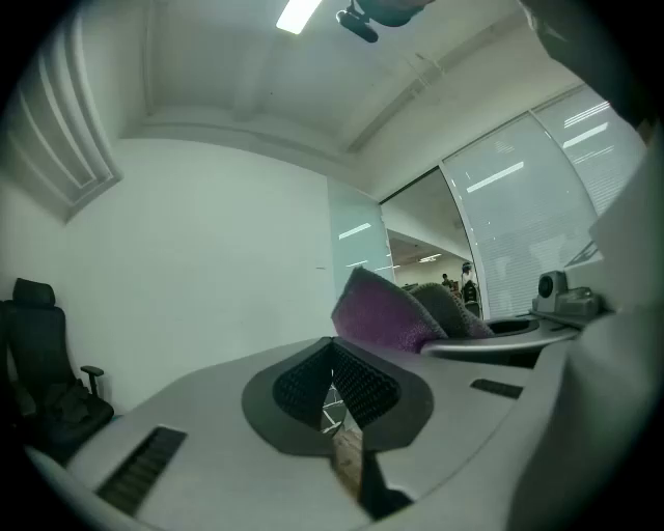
* **viewer distance to point (220, 346):** 0.81 metres
* **point (320, 154) ↔ point (220, 346) distance:** 2.52 metres
* **viewer distance to point (449, 195):** 2.44 metres
* **range point (284, 142) to point (276, 230):** 1.39 metres
